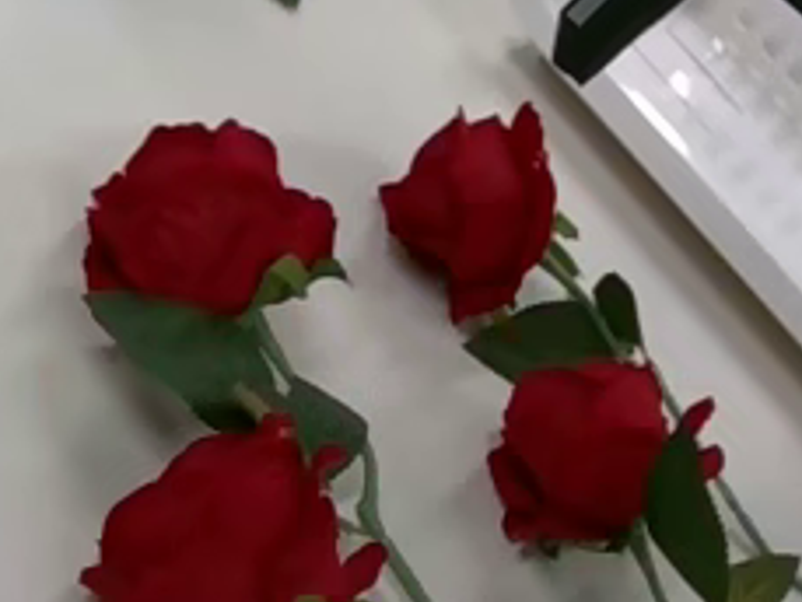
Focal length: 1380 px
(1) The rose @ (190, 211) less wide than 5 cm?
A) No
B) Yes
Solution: A
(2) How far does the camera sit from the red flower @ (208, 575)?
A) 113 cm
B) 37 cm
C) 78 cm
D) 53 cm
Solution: B
